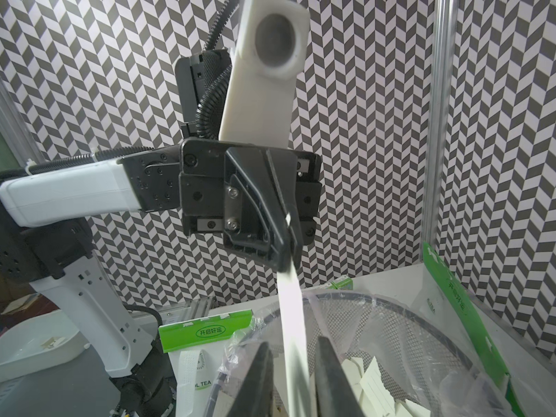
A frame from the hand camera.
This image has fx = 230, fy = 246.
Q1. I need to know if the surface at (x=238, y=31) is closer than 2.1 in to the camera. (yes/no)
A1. no

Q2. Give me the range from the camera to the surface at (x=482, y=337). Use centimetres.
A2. 24.1 cm

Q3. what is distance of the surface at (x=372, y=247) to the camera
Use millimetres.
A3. 759 mm

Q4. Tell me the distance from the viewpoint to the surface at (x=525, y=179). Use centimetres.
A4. 43.8 cm

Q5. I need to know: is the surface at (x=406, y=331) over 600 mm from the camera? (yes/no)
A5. no

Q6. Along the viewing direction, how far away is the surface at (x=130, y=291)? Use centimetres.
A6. 72.0 cm

